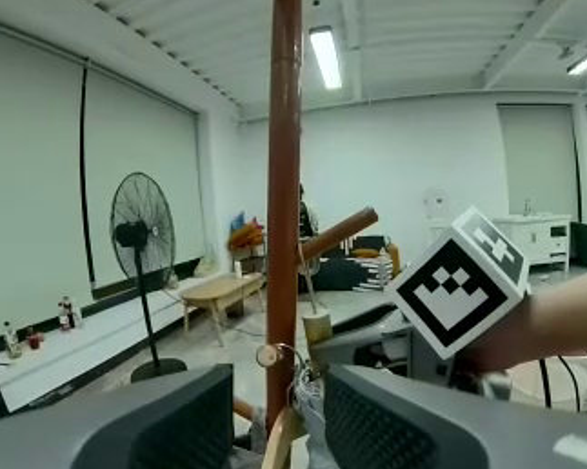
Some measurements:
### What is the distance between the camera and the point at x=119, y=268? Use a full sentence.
The distance between the lens and the point at x=119, y=268 is 2.135 meters.

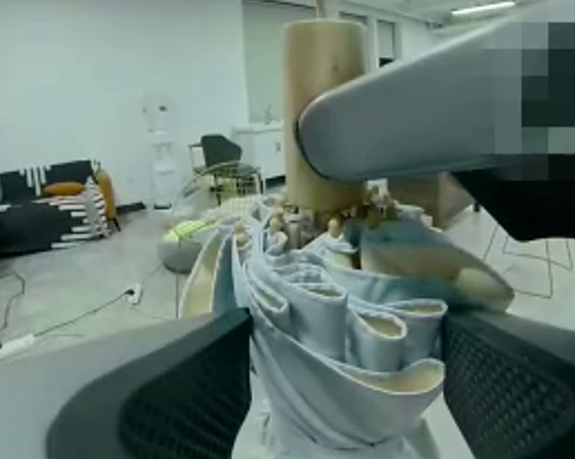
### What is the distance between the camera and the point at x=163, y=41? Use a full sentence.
The distance between the lens and the point at x=163, y=41 is 3.219 meters.

